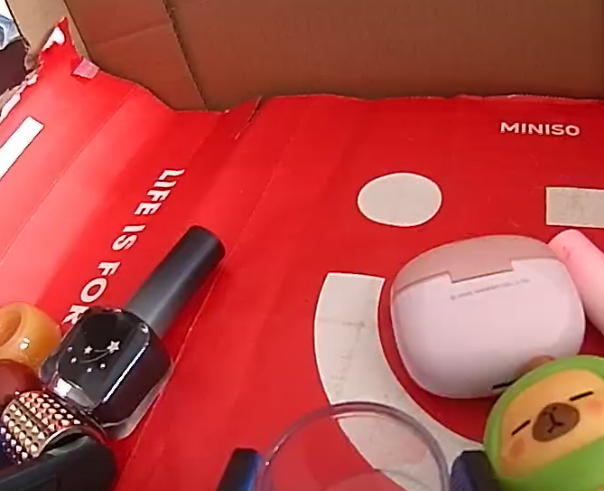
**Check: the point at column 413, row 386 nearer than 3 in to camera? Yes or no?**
no

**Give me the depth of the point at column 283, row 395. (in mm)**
156 mm

